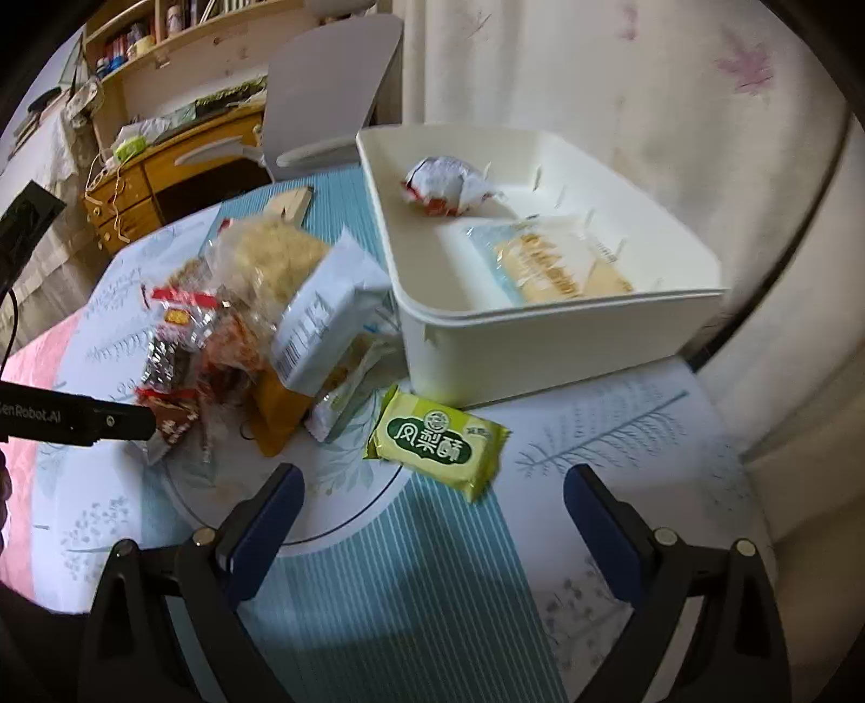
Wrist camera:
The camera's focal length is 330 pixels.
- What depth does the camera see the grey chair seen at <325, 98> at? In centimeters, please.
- roughly 57.0 cm
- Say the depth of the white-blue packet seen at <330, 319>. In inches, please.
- roughly 5.9 in
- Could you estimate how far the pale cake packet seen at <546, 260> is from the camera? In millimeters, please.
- roughly 243 mm
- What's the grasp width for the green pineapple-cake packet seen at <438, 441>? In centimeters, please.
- roughly 3.9 cm
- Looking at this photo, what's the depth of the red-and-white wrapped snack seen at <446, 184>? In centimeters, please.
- roughly 28.9 cm
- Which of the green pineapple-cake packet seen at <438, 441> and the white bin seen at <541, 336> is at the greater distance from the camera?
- the green pineapple-cake packet
